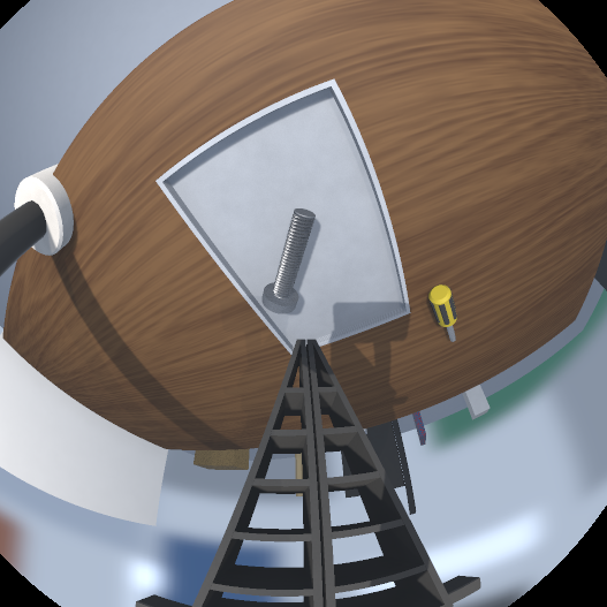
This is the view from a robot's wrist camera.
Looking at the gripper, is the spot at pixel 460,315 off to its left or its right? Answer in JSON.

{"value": "right"}

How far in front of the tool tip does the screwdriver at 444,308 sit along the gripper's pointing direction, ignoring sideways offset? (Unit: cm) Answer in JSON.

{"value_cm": 8.3}

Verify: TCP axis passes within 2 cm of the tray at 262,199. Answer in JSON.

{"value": false}

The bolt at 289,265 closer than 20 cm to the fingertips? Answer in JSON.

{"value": true}

